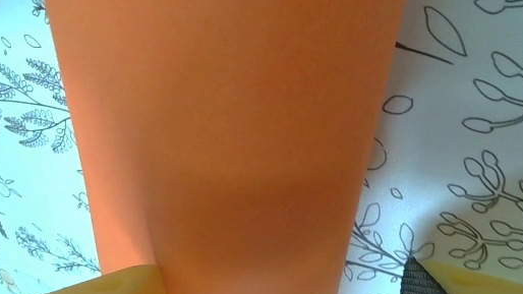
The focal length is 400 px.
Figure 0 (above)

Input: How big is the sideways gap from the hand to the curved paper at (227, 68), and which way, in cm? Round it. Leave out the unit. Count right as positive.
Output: -1
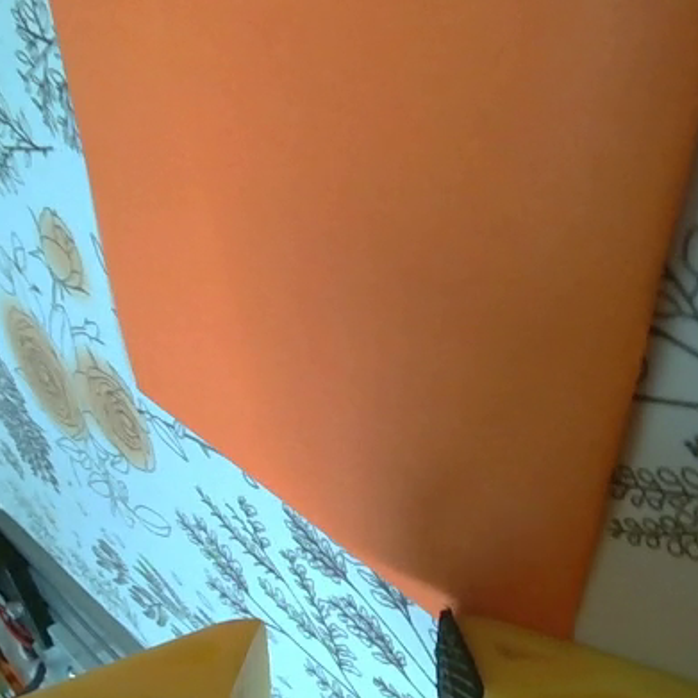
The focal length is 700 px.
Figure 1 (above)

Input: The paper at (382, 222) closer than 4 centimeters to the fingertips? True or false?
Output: False
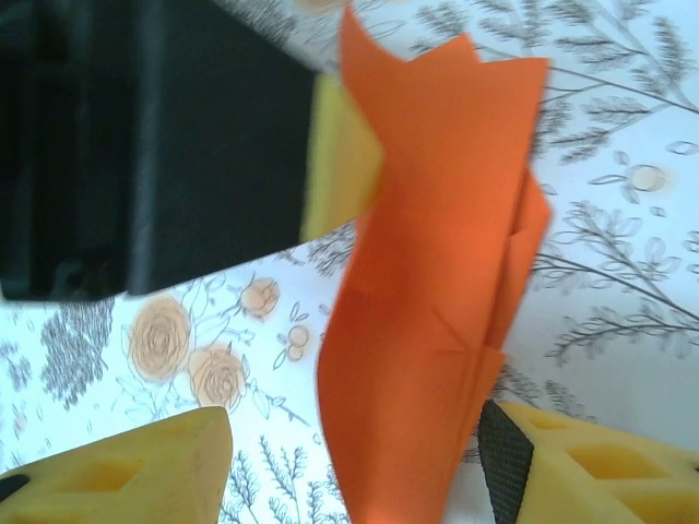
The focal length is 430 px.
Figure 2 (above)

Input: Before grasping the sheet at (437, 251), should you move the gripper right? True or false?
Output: True
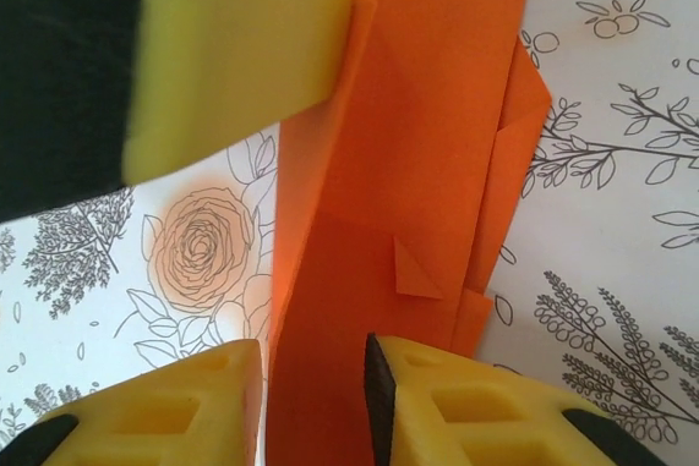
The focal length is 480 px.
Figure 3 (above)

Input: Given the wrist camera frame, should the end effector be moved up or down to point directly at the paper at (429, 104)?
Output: up
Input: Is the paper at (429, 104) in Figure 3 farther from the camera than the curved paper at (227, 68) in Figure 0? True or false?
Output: True
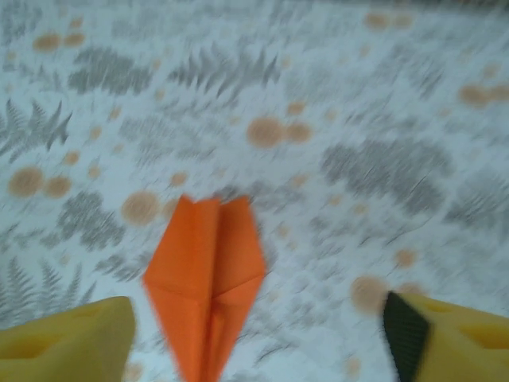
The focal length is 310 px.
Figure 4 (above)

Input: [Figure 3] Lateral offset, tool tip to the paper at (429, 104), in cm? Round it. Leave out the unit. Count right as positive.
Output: 3
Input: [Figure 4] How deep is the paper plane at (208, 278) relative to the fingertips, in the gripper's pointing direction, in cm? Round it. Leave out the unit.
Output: 15
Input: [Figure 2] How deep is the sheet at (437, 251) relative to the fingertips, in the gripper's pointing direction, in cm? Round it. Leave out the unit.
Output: 7
